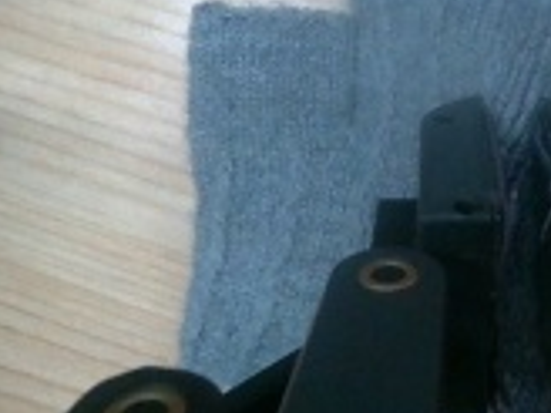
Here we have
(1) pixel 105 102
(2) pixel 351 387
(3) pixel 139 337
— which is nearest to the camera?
(2) pixel 351 387

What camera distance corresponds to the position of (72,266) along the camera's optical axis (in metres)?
0.169

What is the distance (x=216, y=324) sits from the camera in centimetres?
12.2

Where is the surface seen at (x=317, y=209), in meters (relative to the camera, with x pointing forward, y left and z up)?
(0.113, -0.007, 0.000)

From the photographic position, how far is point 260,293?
118 millimetres

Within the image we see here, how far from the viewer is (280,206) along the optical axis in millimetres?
117

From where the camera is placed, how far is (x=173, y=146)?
17.2 centimetres

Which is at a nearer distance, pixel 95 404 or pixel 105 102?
pixel 95 404

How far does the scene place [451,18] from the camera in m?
0.118

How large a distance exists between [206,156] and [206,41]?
0.073ft

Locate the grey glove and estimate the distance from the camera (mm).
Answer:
(532, 45), 118 mm

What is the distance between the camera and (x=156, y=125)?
17.5cm

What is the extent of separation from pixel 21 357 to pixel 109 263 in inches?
0.95

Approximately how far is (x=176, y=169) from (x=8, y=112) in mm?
46

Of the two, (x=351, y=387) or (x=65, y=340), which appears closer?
(x=351, y=387)

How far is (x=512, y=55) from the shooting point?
11.7cm

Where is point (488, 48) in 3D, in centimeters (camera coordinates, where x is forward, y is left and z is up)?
(11.7, -3.5, 2.6)
